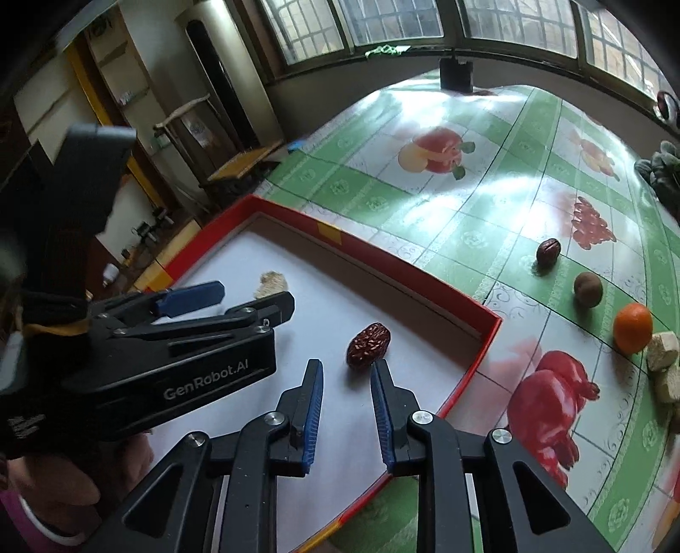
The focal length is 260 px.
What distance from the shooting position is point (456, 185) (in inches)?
9.14

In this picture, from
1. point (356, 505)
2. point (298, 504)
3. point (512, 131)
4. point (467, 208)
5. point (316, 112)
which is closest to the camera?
point (356, 505)

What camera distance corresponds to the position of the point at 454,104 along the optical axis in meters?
0.262

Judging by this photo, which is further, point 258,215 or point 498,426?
point 258,215

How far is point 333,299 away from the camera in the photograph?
0.183 metres

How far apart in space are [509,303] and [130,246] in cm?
213.9

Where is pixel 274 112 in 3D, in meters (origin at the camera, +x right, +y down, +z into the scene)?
(-0.514, -1.444, 1.552)

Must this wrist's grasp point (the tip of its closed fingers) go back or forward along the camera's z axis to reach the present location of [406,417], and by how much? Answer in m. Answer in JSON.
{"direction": "back", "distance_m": 0.050}

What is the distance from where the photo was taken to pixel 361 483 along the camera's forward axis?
4.44 inches

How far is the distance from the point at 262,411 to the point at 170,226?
179.9 cm

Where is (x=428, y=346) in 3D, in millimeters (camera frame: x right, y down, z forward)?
(51, 26, 149)

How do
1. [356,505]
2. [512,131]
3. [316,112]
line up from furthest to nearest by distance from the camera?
[316,112]
[512,131]
[356,505]

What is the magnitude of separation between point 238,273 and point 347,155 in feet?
0.613

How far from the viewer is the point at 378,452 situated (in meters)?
0.121

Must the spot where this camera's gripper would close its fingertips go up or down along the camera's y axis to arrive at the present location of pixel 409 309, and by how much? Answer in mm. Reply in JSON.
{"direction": "up", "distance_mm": 32}

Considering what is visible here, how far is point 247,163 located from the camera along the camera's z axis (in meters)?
1.241

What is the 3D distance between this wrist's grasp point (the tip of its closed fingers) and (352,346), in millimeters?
20

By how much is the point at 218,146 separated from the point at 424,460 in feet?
6.073

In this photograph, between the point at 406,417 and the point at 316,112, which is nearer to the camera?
the point at 406,417

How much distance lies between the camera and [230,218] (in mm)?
253

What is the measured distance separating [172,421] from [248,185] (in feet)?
4.512

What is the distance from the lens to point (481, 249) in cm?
18.4

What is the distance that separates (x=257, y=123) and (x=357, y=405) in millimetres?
1898

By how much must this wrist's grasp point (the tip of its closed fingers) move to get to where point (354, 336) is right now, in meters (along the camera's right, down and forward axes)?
(0.006, -0.016, 0.034)

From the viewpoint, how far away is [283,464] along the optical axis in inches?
2.54

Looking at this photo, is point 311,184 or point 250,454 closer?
point 250,454

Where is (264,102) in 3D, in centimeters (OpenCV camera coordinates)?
(-54.4, -139.6, 137.2)
